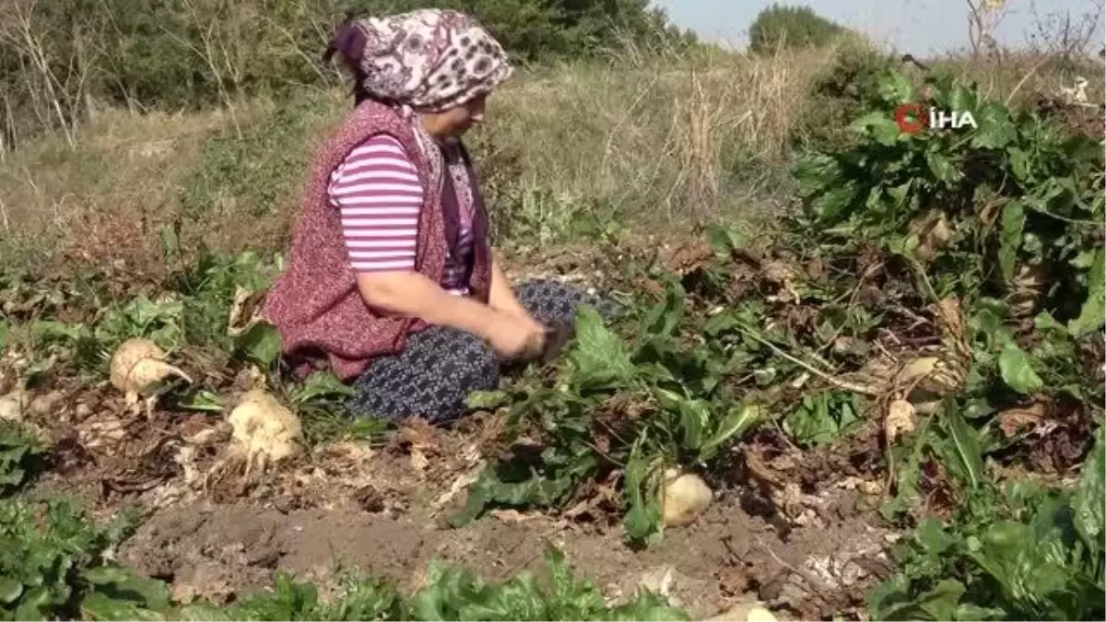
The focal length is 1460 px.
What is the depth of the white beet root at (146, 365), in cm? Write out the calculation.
Endpoints: (109, 377), (191, 378)
Real size ≈ 20.8 cm
Apparent size = √((191 − 109)² + (378 − 377)²) = 82 px
Depth = focal length × real size ÷ apparent size = 1460 × 20.8 ÷ 82 = 370.3 cm
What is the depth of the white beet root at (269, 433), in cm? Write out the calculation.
Endpoints: (262, 389), (262, 471)
Real size ≈ 18.6 cm
Apparent size = 471 − 389 = 82 px
Depth = focal length × real size ÷ apparent size = 1460 × 18.6 ÷ 82 = 331.2 cm
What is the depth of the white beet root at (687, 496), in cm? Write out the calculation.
Endpoints: (685, 473), (685, 524)
Real size ≈ 9.6 cm
Apparent size = 524 − 473 = 51 px
Depth = focal length × real size ÷ apparent size = 1460 × 9.6 ÷ 51 = 274.8 cm
